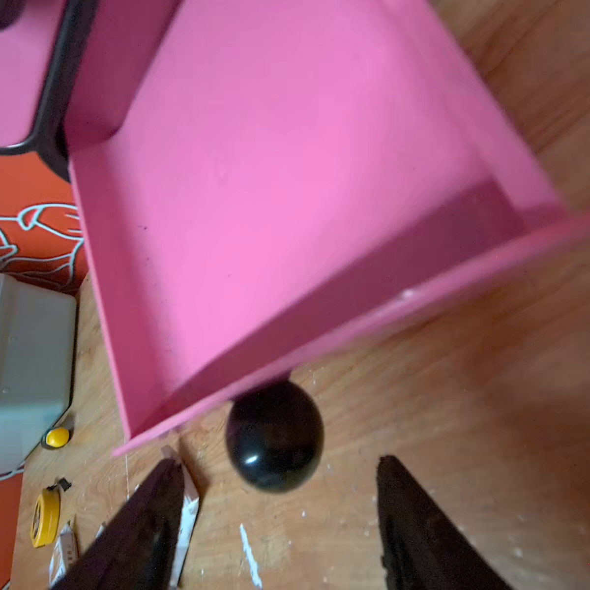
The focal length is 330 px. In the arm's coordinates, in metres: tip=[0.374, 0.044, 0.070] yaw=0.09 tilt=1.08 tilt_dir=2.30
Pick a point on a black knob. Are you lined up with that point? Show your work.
Black knob: at (275, 423)
Going straight down, the gripper lands at: (282, 476)
Gap right in the image: about -0.001 m
Gap up in the image: about 0.013 m
Image right, in the arm's axes = (cos(yaw), sin(yaw)) = (cos(0.09), sin(0.09)) = (0.996, 0.090)
Image up, in the arm's axes = (-sin(yaw), cos(yaw)) = (-0.090, 0.996)
Move = gap right * image right + gap up * image up = -0.001 * (0.996, 0.090) + 0.013 * (-0.090, 0.996) = (-0.002, 0.013) m
New position = tip + move = (0.374, 0.044) + (-0.002, 0.013) = (0.372, 0.057) m
Distance to move = sqrt((-0.002)^2 + 0.013^2) = 0.013 m
Lined up (within 0.02 m)? 0.013 < 0.02, so yes
